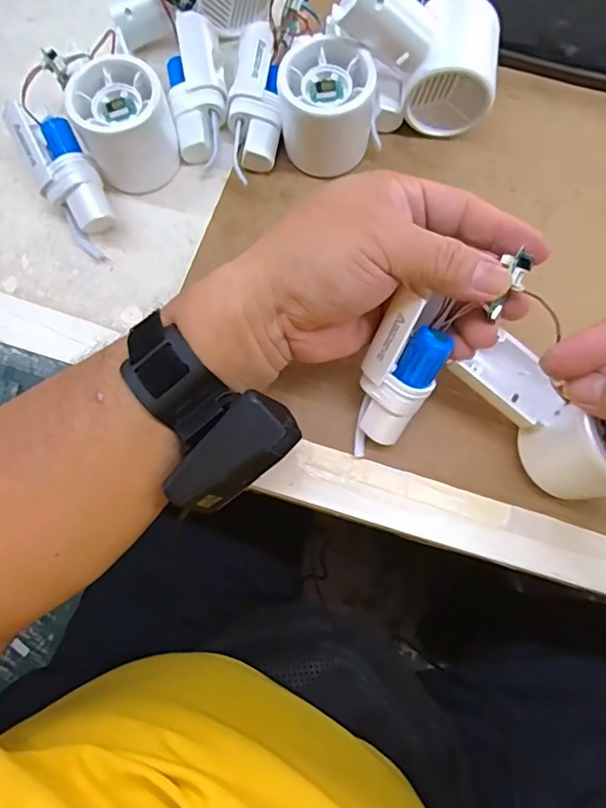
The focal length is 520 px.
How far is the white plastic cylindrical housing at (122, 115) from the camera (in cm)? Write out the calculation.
Opposite edges: (93, 58), (158, 189)
Physical size ≈ 9.4 cm
Apparent size = √((158 - 93)² + (189 - 58)²) = 146 px
Distance from the camera = focal length · physical size / apparent size = 520 · 9.4 / 146 = 33.5 cm
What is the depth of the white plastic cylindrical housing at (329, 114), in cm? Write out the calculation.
Opposite edges: (328, 35), (328, 178)
Physical size ≈ 9.1 cm
Apparent size = 178 - 35 = 143 px
Distance from the camera = focal length · physical size / apparent size = 520 · 9.1 / 143 = 33.1 cm
